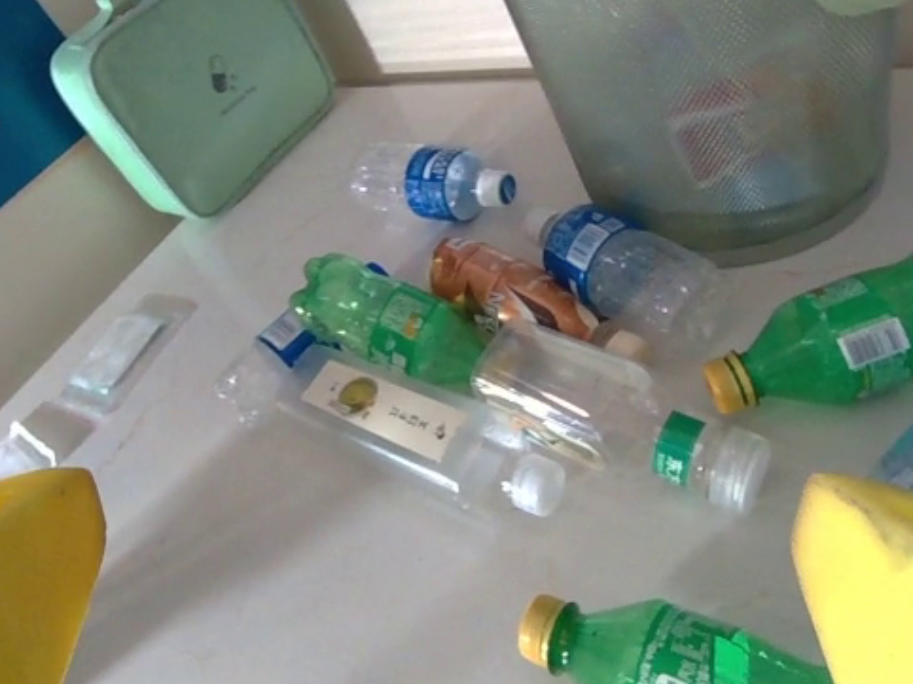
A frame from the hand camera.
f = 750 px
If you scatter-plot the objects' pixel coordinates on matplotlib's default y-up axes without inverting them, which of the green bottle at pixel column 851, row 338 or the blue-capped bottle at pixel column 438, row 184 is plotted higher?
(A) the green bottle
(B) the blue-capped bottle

A

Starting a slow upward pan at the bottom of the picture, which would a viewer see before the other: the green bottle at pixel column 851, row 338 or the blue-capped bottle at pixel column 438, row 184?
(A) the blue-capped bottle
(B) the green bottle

B

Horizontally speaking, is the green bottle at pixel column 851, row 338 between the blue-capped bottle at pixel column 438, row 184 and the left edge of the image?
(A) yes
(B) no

B

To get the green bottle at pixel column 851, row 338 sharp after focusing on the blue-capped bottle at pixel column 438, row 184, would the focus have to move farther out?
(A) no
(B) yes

A

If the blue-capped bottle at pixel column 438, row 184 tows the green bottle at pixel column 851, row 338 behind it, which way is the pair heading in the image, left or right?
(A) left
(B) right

A

